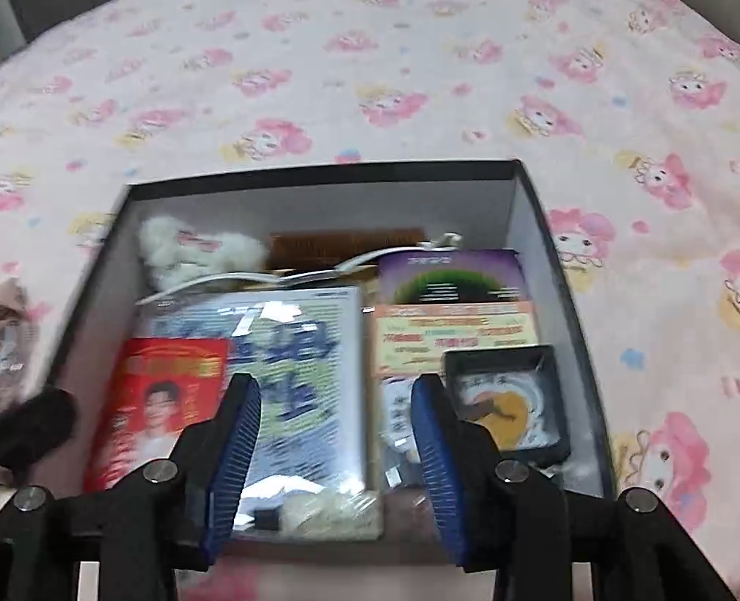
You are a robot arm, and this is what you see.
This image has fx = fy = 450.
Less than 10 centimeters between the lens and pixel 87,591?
No
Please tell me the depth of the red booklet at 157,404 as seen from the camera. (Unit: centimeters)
26.8 centimeters
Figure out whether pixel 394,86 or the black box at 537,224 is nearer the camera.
The black box at 537,224
